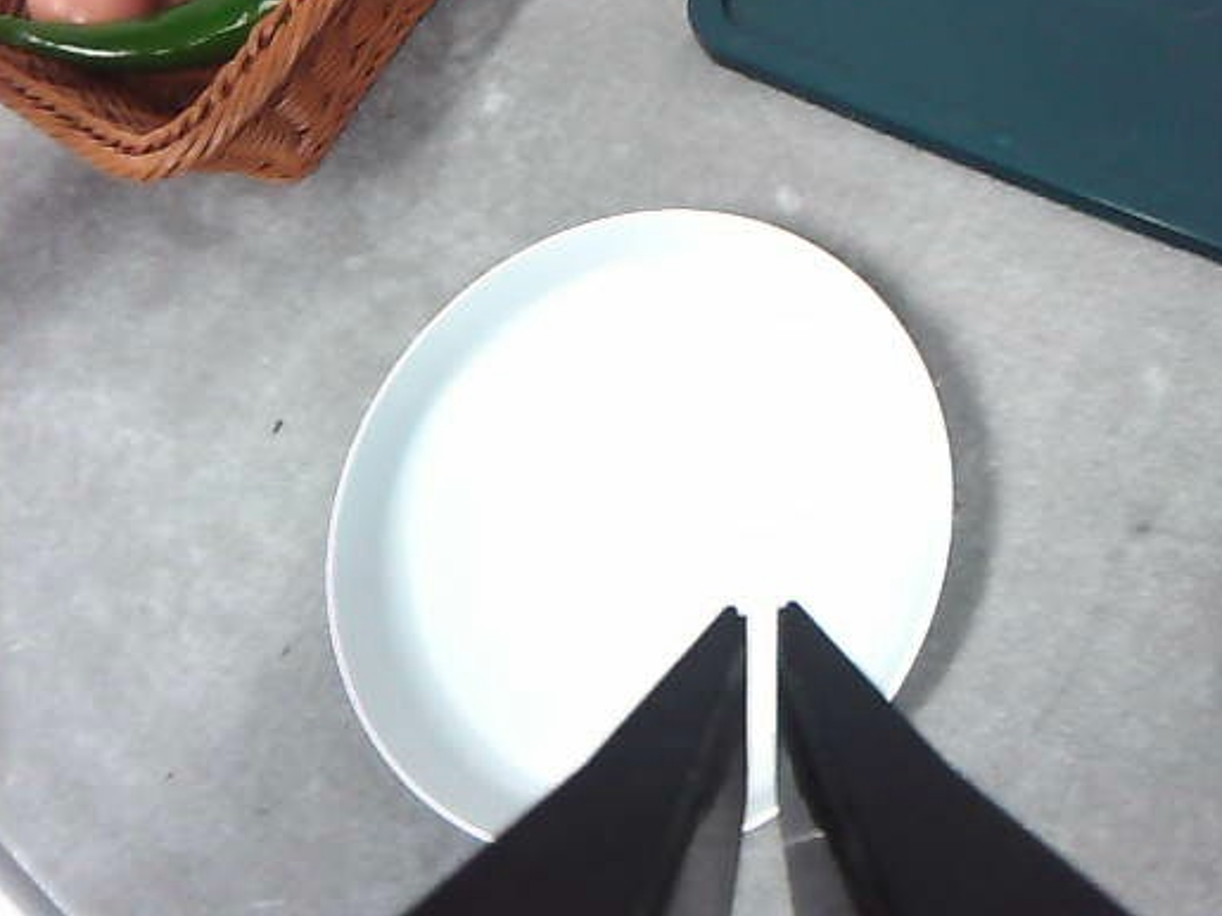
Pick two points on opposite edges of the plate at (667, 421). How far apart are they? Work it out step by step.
Physical span ≈ 18.4 cm
Opposite edges: (332, 537), (950, 504)
Span in pixels = √((950 − 332)² + (537 − 504)²) = 619 px
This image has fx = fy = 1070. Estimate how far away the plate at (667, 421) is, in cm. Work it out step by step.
Depth = focal length × physical span / span in pixels = 1070 × 18.4 / 619 = 31.8 cm
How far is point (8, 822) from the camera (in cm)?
34.1
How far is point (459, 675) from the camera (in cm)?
31.1
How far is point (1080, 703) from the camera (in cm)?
26.8
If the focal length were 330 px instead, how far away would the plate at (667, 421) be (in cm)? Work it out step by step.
Depth = focal length × physical span / span in pixels = 330 × 18.4 / 619 = 9.8 cm
